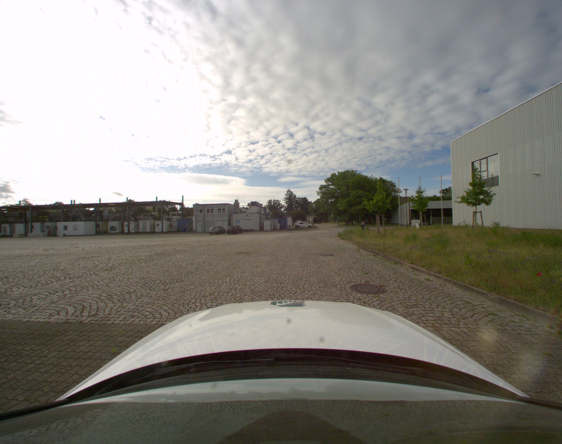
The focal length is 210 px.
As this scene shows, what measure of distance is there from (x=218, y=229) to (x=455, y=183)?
40561 millimetres

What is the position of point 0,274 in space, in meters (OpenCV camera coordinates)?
(-9.45, 1.75, 6.99)

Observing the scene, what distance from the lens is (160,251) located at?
39.5ft

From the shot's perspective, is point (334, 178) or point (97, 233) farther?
point (334, 178)

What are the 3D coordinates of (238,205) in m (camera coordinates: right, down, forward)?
(-9.66, -3.10, 43.75)

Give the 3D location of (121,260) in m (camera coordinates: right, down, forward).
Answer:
(-7.12, 1.72, 9.15)

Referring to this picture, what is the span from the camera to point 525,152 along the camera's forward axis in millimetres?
23902

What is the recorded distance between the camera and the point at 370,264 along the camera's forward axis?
296 inches

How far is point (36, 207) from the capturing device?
48856mm

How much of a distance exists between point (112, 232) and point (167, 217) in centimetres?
1216

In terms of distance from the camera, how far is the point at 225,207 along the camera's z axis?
142 feet

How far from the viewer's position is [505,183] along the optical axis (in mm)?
26380

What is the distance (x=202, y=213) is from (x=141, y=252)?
33.3 meters

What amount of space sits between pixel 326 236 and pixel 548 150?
952 inches

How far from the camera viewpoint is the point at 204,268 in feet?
24.0

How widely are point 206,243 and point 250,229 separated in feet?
80.1

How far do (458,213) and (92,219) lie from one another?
76630mm

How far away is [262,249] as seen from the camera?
490 inches

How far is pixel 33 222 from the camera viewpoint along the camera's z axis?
50.2 m

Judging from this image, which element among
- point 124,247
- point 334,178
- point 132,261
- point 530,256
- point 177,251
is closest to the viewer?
point 530,256

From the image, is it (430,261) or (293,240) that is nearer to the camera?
(430,261)

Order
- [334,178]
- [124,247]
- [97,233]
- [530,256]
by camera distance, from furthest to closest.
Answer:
1. [334,178]
2. [97,233]
3. [124,247]
4. [530,256]

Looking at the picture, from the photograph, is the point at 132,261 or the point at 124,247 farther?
the point at 124,247
